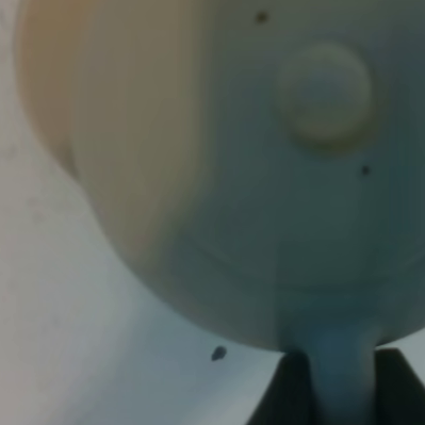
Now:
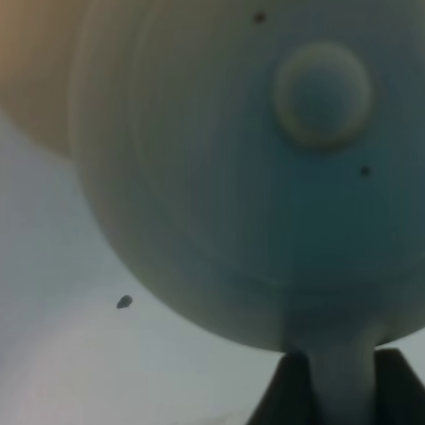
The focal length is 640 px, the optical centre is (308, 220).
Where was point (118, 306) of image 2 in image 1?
[213, 358]
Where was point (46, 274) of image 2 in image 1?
[135, 330]
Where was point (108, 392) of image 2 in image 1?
out of view
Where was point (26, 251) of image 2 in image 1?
[112, 308]
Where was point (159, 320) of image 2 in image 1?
[258, 370]
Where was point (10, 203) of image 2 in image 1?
[89, 261]
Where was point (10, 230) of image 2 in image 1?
[93, 288]
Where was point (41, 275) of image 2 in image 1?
[130, 331]
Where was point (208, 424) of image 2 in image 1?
out of view
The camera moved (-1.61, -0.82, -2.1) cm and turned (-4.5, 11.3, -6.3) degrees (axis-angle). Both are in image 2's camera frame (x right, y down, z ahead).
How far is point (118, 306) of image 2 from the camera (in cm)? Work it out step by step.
Match in image 1: (213, 358)
Lens distortion: small
Corrected for the turn = (213, 358) rotated by (4.5, -11.3, 6.3) degrees = (68, 293)
Parallax in x = 68 - 118 = -50 px
Pixels from centre = 68 - 308 = -240 px
Depth = (focal length × move right - pixels from centre × move ahead) / parallax = (640 × (-1.61) - (-240) × (-2.1)) / (-50) = (-1030.4 - 504) / (-50) = -1534.4 / (-50) = 30.7 cm
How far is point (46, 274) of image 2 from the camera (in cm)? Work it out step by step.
Match in image 1: (135, 330)
Lens distortion: small
Corrected for the turn = (135, 330) rotated by (4.5, -11.3, 6.3) degrees = (-17, 257)
Parallax in x = -17 - 46 = -63 px
Pixels from centre = -17 - 308 = -325 px
Depth = (focal length × move right - pixels from centre × move ahead) / parallax = (640 × (-1.61) - (-325) × (-2.1)) / (-63) = (-1030.4 - 682.5) / (-63) = -1712.9 / (-63) = 27.2 cm
